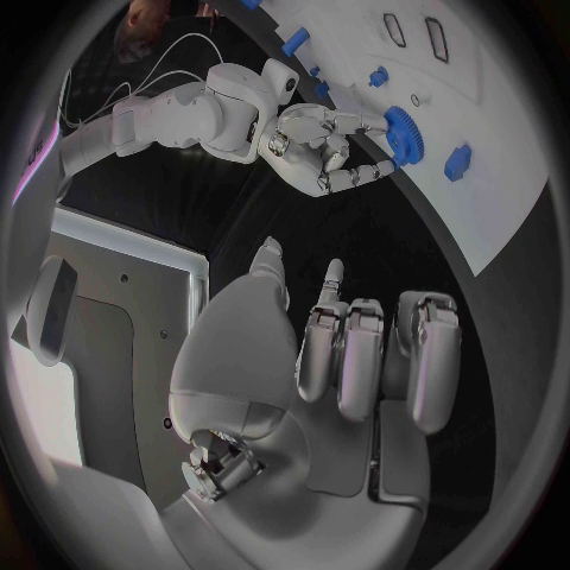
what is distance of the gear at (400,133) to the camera ~4.8 inches
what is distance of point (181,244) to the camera ~63.2 inches
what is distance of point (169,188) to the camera ~40.8 inches
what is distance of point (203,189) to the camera ~44.5 inches
